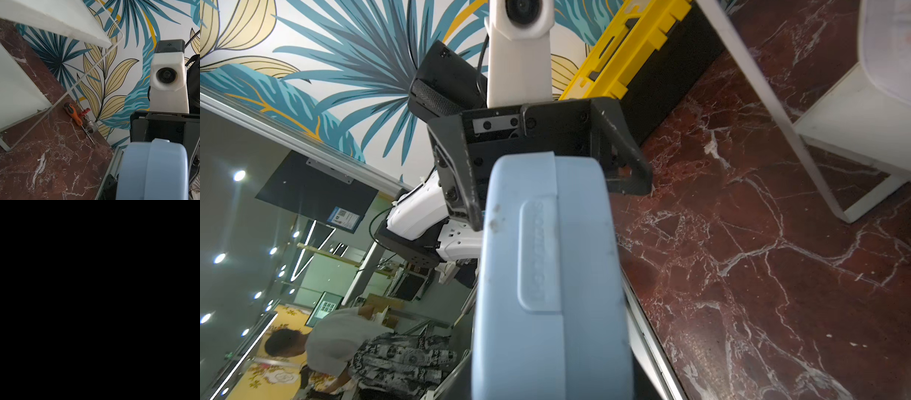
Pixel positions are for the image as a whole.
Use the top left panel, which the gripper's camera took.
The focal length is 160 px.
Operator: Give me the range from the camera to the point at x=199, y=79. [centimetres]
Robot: 22.1 centimetres
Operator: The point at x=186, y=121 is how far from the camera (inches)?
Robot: 6.5 inches
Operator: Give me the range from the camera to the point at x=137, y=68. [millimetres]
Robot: 717 millimetres
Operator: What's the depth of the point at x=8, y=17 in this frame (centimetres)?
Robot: 9.7 centimetres
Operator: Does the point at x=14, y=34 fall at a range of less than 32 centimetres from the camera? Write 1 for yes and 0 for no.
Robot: 0
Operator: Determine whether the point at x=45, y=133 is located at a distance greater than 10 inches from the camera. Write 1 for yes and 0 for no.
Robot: 1
